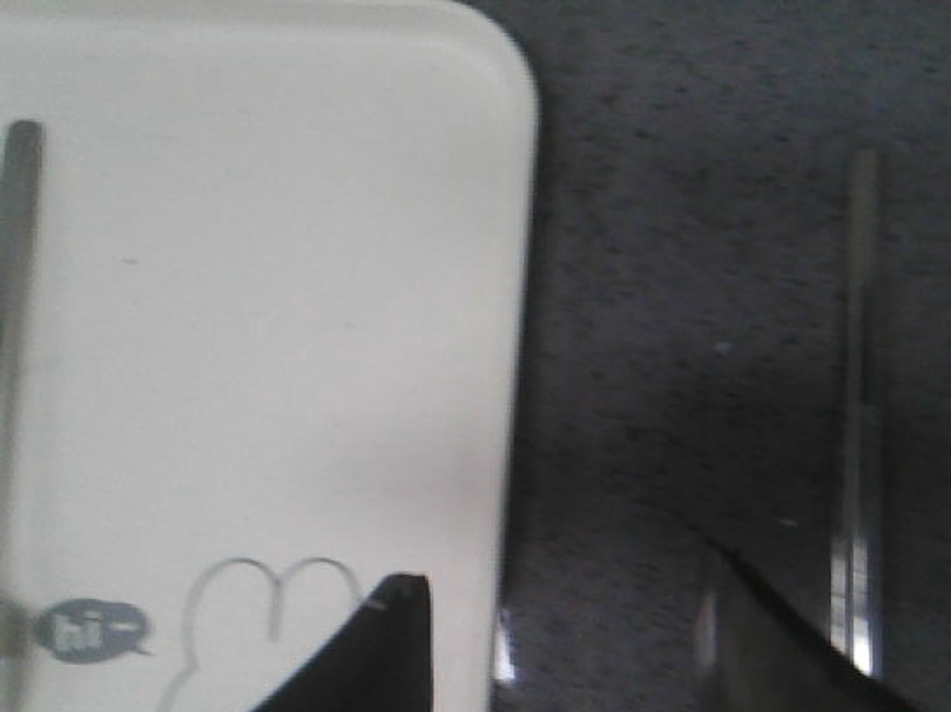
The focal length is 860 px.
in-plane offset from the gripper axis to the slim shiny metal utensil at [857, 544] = right: 8.3 cm, down: 5.5 cm
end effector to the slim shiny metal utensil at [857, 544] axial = 11.8 cm
